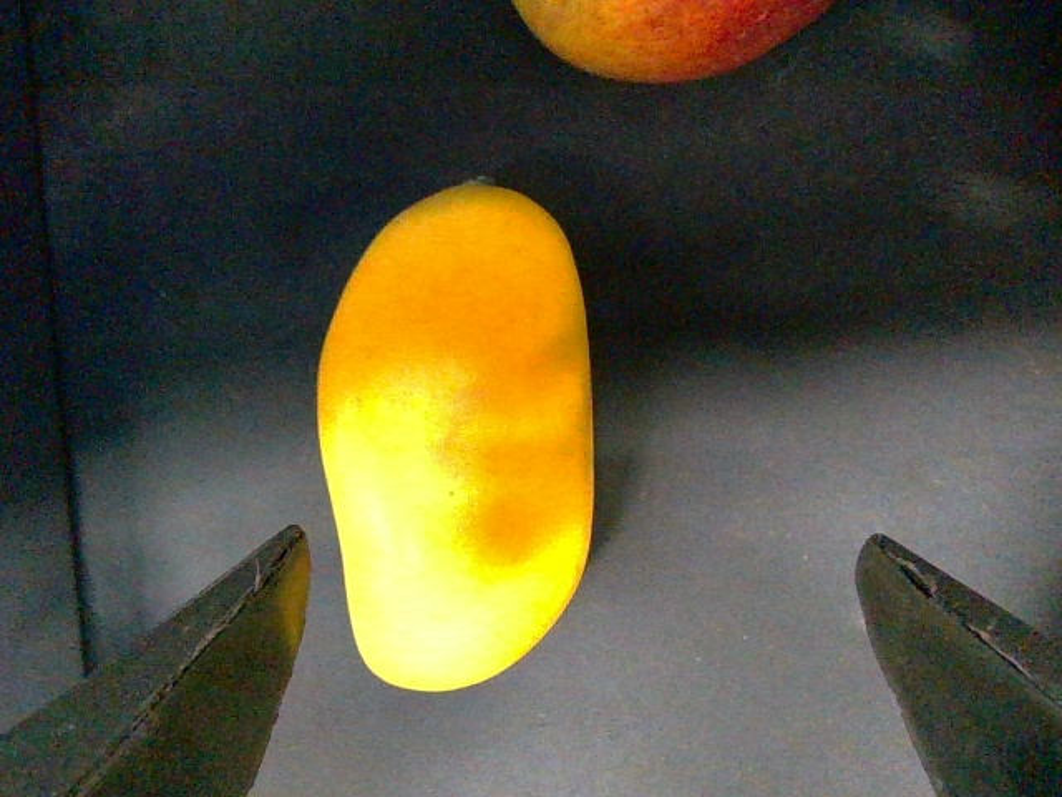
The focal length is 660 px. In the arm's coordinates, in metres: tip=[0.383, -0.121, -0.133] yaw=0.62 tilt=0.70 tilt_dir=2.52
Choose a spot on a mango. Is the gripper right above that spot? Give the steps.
Mango: pixel (457, 439)
Where the gripper would land: (634, 532)
Offset right in the image ≈ -0.026 m
Offset up in the image ≈ 0.019 m
Image right, in the arm's axes = (cos(yaw), sin(yaw)) = (cos(0.62), sin(0.62)) = (0.814, 0.581)
Image up, in the arm's axes = (-sin(yaw), cos(yaw)) = (-0.581, 0.814)
Move = offset right * image right + offset up * image up = -0.026 * (0.814, 0.581) + 0.019 * (-0.581, 0.814) = (-0.032, 0.000) m
Target = tip + move = (0.383, -0.121) + (-0.032, 0.000) = (0.351, -0.121) m
Length of the move = sqrt((-0.032)^2 + 0.000^2) = 0.032 m
Lined up (within 0.02 m)? 0.032 >= 0.02, so no
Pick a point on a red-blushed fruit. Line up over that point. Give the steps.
Red-blushed fruit: pixel (664, 30)
Where the gripper would land: (634, 532)
Offset right in the image ≈ 0.012 m
Offset up in the image ≈ 0.100 m
Image right, in the arm's axes = (cos(yaw), sin(yaw)) = (cos(0.62), sin(0.62)) = (0.814, 0.581)
Image up, in the arm's axes = (-sin(yaw), cos(yaw)) = (-0.581, 0.814)
Move = offset right * image right + offset up * image up = 0.012 * (0.814, 0.581) + 0.100 * (-0.581, 0.814) = (-0.048, 0.088) m
Target = tip + move = (0.383, -0.121) + (-0.048, 0.088) = (0.335, -0.033) m
Length of the move = sqrt((-0.048)^2 + 0.088^2) = 0.100 m
Lined up before moving (within 0.02 m)? 0.100 >= 0.02, so no
